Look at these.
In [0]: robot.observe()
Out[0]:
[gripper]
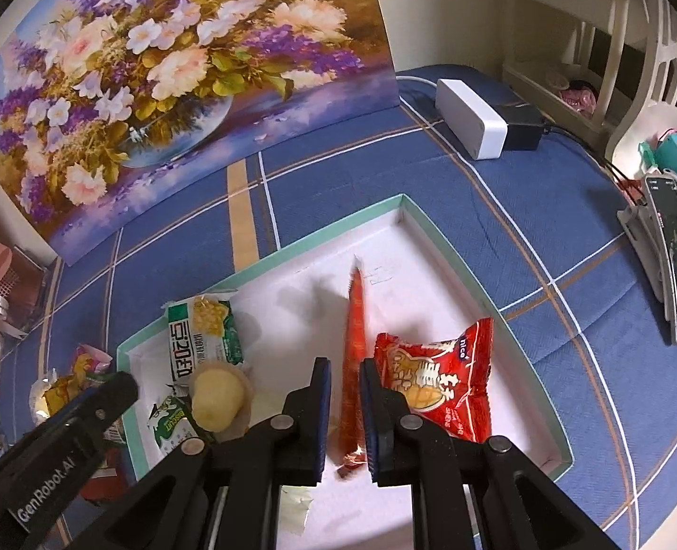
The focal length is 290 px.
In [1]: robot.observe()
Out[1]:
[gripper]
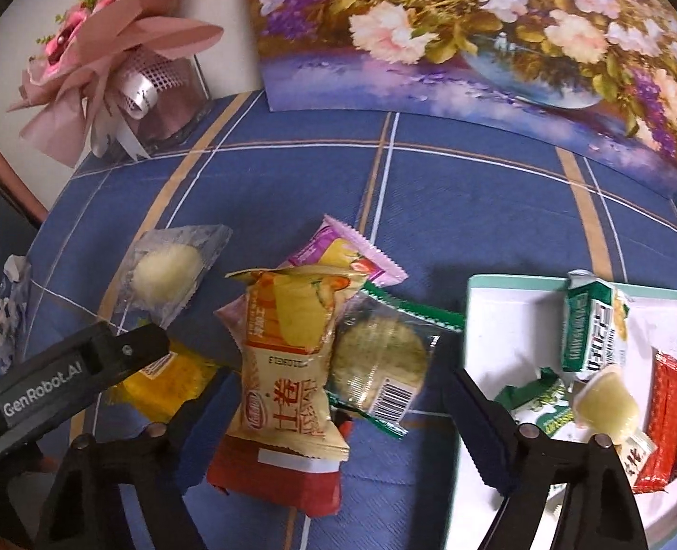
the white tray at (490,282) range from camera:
15.4 cm.
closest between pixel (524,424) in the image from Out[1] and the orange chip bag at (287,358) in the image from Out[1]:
Pixel (524,424) in the image from Out[1].
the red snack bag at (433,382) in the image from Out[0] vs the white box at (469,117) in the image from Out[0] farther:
The white box.
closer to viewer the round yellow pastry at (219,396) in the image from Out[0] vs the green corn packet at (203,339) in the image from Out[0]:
The round yellow pastry.
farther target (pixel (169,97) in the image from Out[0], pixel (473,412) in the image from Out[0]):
Pixel (169,97) in the image from Out[0].
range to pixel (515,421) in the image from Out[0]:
15.0 cm.
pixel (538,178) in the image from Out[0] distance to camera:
24.0 cm.
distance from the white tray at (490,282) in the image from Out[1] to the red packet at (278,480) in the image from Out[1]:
16.1 cm.
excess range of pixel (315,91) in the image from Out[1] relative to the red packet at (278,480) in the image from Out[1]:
17.3 cm.
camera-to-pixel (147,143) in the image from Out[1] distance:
29.9 cm.
